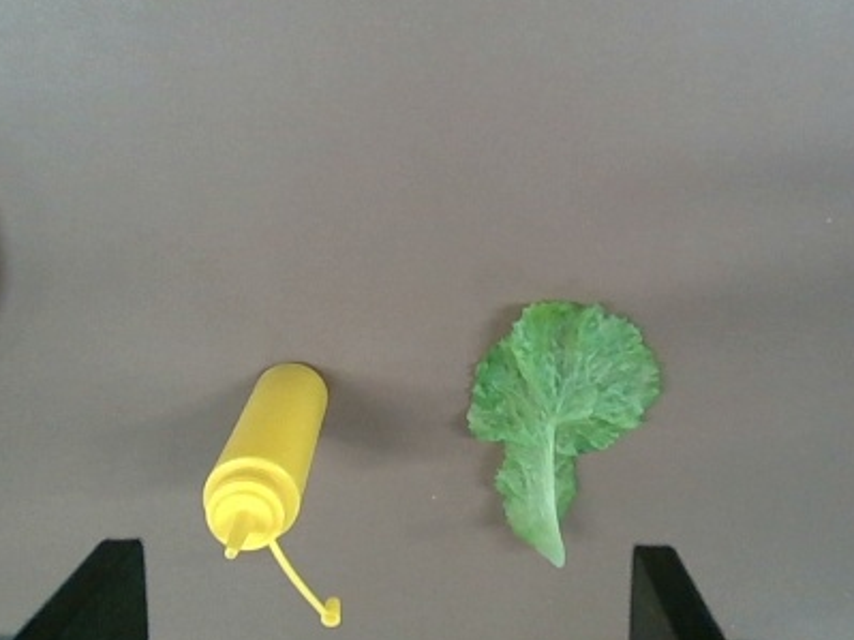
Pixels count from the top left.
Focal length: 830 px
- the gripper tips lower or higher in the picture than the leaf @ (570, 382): lower
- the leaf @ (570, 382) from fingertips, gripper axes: right 90 millimetres, then down 57 millimetres, then forward 355 millimetres
